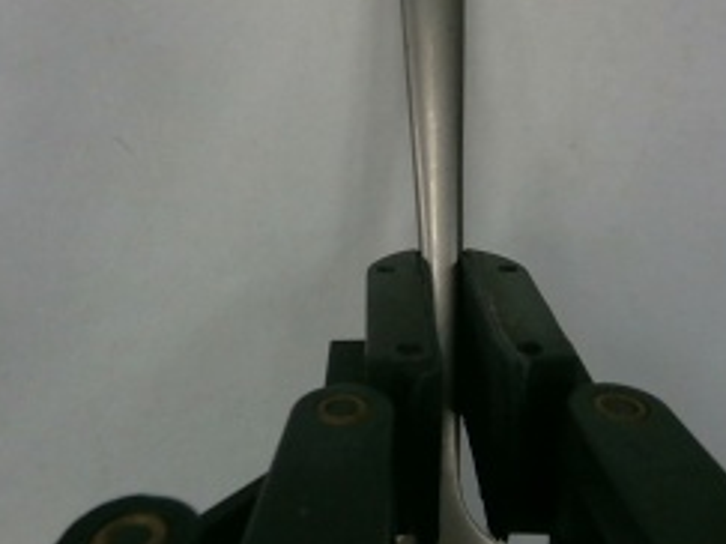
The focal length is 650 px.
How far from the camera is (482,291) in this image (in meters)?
0.09

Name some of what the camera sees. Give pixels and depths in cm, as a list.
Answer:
- utensil (431, 82): 9.6 cm

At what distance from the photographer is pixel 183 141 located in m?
0.12

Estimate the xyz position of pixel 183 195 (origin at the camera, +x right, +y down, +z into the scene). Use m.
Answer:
(-0.034, -0.015, 0.125)

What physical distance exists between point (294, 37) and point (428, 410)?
81 mm

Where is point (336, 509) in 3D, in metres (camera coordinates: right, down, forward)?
(-0.002, 0.020, 0.056)

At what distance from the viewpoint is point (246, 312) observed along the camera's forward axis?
0.410ft

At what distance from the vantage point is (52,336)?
125mm

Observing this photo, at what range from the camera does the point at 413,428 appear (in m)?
0.08

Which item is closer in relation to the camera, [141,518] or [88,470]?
[141,518]

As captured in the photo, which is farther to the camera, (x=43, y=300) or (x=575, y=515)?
(x=43, y=300)

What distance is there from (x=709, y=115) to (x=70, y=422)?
13.7 centimetres

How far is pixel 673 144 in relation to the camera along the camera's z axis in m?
0.12

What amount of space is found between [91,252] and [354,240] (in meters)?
0.05

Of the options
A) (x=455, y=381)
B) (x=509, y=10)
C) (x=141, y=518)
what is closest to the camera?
(x=141, y=518)

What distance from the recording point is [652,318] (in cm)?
12.4

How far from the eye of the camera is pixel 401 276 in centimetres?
9.2
